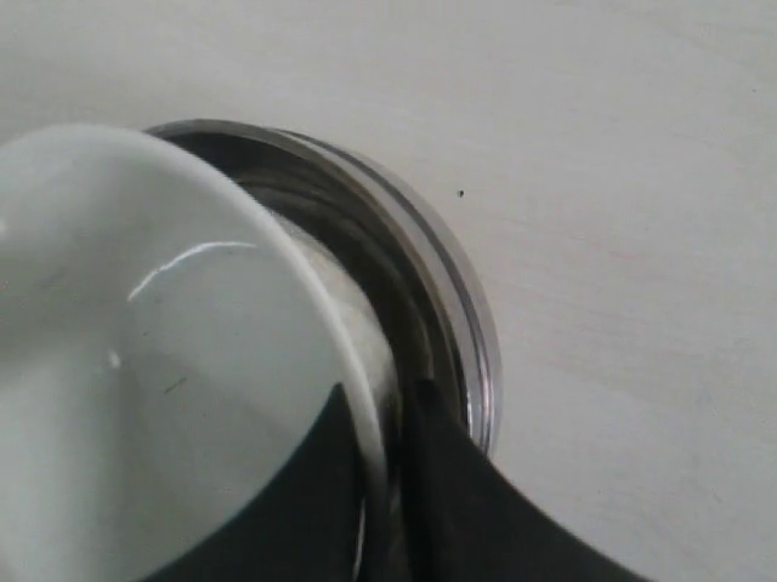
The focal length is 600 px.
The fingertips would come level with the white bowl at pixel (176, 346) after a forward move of 1.8 in.
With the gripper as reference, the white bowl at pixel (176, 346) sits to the left.
